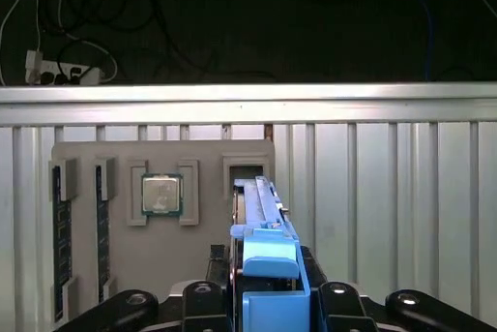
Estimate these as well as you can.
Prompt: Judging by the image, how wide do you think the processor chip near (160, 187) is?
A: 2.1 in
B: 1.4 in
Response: B

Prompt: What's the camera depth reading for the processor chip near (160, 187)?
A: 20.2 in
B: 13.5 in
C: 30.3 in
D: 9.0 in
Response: B

